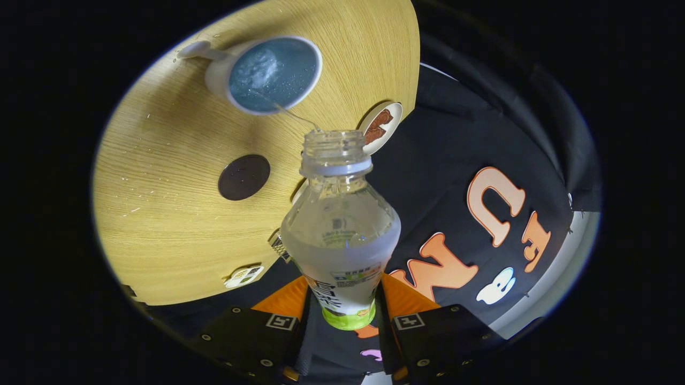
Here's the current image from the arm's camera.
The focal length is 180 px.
Give me the range from the camera to point (402, 262). Use centimetres. Answer: Roughly 56.9 cm from the viewpoint.
More than 20 cm between the camera and point (446, 298)? Answer: Yes
What's the 3D distance point (408, 280) to point (446, 298) in centimetres? Answer: About 21.3 cm.
Please tell me the depth of point (421, 167) as seen from the camera. Use centimetres. Answer: 61.8 cm.
Which object has the greater depth, point (383, 114) or point (441, 289)? Answer: It would be point (441, 289).
Between point (222, 256) and point (408, 280), which is at greater depth? Answer: My answer is point (408, 280).
